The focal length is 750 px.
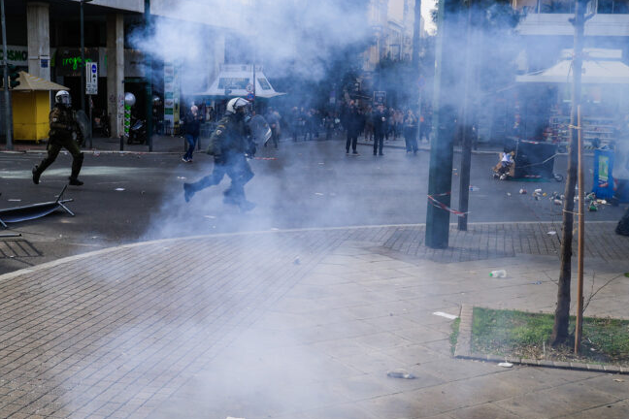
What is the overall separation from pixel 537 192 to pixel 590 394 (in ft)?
36.5

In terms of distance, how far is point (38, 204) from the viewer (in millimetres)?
11327

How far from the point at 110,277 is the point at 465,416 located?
14.3 ft

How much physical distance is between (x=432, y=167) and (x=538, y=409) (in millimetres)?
5100

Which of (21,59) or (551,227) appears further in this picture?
(21,59)

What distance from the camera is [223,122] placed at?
1208cm

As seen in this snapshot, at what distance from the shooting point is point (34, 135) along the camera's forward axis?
28.1 m

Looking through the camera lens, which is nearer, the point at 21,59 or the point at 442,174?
the point at 442,174

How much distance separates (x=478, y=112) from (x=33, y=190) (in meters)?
11.1

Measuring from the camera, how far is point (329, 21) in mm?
17285

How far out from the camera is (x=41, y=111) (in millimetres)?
27910

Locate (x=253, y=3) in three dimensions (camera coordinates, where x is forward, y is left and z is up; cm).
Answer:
(1690, 138, 465)

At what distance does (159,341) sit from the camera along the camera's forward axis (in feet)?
18.8

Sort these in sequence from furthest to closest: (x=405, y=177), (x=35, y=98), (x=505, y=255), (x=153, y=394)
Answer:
(x=35, y=98)
(x=405, y=177)
(x=505, y=255)
(x=153, y=394)

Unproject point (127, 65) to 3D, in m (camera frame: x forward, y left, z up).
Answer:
(34.84, 8.80, 6.78)

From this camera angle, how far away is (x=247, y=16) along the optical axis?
670 inches

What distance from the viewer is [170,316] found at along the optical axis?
6.39 meters

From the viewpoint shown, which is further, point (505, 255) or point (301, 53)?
point (301, 53)

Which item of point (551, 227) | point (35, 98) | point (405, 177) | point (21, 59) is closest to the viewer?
point (551, 227)

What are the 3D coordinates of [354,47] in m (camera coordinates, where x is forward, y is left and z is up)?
(19.53, -1.02, 4.19)

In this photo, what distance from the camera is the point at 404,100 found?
96.7 feet

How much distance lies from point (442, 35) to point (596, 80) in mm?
7012

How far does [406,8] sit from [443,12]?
10753 mm
